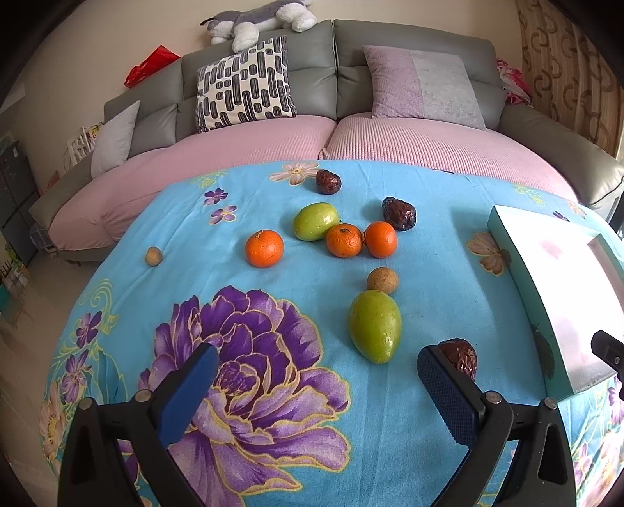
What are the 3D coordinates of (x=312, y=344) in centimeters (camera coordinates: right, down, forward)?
(-0.2, 5.2, 17.5)

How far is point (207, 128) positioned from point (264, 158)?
475 mm

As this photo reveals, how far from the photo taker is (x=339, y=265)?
230 mm

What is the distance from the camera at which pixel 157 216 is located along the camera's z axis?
1.060 feet

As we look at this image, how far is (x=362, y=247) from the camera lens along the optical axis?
24.4cm

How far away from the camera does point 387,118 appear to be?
23.42 inches

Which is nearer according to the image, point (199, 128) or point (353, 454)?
point (353, 454)

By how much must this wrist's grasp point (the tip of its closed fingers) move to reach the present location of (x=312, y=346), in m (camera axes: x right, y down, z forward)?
(-0.002, 0.019, 0.043)

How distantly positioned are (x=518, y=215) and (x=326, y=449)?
0.330 m

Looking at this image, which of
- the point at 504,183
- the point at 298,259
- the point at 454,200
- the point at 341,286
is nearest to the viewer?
the point at 341,286

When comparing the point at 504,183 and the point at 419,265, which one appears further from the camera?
the point at 504,183

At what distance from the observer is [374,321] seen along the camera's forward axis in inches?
6.06

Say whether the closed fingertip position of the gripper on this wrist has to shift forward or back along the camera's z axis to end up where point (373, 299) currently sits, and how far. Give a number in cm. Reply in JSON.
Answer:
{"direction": "forward", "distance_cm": 3.3}

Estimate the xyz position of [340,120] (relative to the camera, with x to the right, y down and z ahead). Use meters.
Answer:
(0.101, -0.635, 0.833)

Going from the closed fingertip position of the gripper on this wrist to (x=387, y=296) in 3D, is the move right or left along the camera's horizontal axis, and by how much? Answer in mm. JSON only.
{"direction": "right", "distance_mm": 52}

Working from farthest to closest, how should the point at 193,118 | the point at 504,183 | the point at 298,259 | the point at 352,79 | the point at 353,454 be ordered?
the point at 193,118
the point at 352,79
the point at 504,183
the point at 298,259
the point at 353,454

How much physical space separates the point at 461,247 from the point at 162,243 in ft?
1.236

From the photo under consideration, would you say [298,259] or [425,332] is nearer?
[425,332]

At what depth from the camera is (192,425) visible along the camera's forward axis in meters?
0.132

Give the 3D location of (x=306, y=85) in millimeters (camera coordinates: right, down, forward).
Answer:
(-39, -750, 730)

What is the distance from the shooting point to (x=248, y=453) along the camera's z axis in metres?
0.121

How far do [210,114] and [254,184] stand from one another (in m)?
0.624

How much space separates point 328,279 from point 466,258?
15.1cm

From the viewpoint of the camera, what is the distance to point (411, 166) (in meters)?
0.361

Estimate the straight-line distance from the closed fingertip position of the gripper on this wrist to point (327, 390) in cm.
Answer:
4.9

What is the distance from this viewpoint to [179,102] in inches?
33.23

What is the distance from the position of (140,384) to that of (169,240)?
0.197 meters
